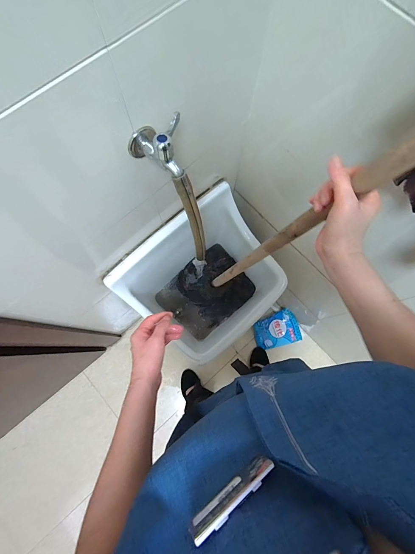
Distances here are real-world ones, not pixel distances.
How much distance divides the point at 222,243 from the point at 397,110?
2.189 feet

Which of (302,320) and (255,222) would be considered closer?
(255,222)

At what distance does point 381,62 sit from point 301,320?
3.540 feet

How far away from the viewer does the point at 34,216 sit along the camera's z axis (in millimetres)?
1031

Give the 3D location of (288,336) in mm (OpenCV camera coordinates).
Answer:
(380, 279, 1306)

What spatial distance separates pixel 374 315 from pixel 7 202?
1.12m

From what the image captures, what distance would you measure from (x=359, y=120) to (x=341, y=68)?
8.5 centimetres

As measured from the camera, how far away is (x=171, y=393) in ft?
4.12

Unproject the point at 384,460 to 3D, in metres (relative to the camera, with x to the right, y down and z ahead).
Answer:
(0.116, 0.120, 0.182)

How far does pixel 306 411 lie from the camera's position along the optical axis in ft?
0.75

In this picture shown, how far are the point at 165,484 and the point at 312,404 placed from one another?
13.6cm

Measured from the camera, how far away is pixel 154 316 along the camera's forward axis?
0.49 metres

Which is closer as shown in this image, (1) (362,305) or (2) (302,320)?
(1) (362,305)

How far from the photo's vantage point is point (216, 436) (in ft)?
0.81

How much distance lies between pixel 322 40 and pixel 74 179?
3.302ft

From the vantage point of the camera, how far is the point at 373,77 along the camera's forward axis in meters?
0.40

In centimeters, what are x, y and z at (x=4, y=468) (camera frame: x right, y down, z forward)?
(-82.7, 78.1, 113.1)

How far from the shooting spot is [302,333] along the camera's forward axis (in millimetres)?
1318

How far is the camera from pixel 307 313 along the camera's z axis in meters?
1.29

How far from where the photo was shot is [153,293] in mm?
976

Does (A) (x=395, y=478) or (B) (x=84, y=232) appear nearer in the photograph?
(A) (x=395, y=478)

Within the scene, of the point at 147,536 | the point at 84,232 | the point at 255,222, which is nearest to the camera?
the point at 147,536

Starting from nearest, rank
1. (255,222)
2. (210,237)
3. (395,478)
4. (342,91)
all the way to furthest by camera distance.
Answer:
(395,478) < (342,91) < (255,222) < (210,237)
